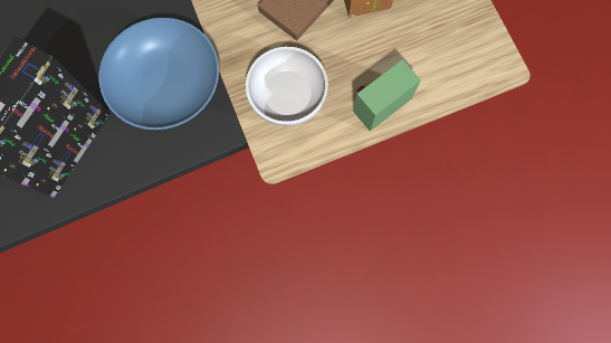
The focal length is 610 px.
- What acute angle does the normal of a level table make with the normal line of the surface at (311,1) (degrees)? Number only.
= 0
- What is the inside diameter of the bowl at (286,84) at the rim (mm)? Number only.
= 108
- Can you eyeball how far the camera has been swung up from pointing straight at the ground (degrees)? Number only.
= 13
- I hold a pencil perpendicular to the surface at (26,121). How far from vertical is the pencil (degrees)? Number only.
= 90
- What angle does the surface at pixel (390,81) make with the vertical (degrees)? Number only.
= 90
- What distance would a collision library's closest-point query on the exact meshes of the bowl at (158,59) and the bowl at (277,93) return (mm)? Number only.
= 39
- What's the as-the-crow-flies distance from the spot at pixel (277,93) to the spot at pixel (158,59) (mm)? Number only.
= 186
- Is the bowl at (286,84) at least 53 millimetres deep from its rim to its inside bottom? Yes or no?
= No
